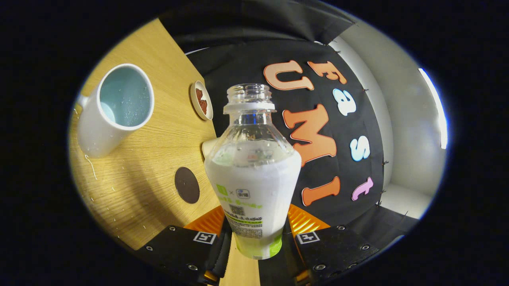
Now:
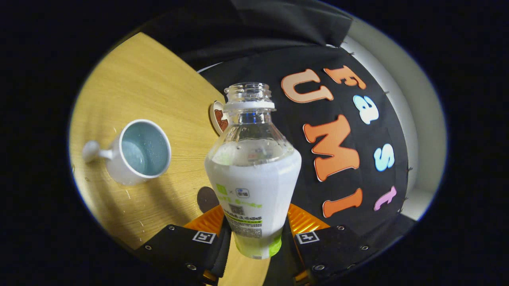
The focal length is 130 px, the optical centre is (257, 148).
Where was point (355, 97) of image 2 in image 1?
[335, 90]
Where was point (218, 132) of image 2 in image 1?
[198, 113]
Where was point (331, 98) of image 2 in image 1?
[312, 88]
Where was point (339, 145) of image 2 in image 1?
[317, 133]
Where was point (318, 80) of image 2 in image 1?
[300, 71]
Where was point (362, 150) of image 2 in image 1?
[338, 139]
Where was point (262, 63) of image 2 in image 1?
[247, 50]
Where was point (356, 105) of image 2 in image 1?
[335, 98]
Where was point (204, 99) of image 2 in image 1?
[187, 78]
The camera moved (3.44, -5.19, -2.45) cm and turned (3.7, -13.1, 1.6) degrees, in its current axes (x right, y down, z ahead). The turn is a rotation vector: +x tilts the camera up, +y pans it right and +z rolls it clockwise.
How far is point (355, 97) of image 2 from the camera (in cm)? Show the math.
Match in image 1: (335, 90)
Lens distortion: too large to triangulate
Estimated depth ~ 65.5 cm
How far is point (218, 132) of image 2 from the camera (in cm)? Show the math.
Match in image 1: (198, 113)
Lens distortion: too large to triangulate
Estimated depth ~ 52.8 cm
